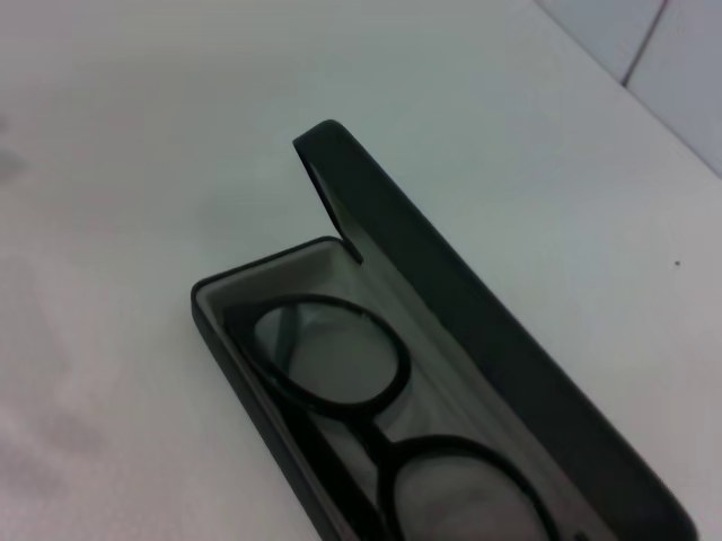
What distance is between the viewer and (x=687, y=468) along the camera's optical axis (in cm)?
25.4

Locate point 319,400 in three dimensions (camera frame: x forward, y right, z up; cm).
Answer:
(23.2, -1.7, -4.4)

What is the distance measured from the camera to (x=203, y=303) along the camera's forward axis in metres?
0.243

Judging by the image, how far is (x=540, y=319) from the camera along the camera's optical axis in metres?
0.285

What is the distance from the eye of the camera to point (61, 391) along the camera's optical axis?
22.5cm

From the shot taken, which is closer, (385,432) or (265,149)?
(385,432)

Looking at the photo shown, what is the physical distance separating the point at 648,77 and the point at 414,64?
130 mm

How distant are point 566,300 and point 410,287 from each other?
123 millimetres

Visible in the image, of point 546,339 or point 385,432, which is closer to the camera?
point 385,432

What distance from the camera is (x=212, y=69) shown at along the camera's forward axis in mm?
345

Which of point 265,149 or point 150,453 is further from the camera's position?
point 265,149

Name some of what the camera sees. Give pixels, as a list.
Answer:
- black glasses case (451,306)

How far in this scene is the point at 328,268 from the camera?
267 millimetres

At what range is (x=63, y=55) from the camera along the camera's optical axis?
0.329m

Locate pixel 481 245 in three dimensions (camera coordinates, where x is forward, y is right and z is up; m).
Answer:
(0.306, 0.050, 0.012)

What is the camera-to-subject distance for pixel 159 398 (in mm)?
230

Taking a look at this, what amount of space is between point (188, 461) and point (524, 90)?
276 millimetres

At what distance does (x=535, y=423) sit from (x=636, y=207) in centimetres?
20.8
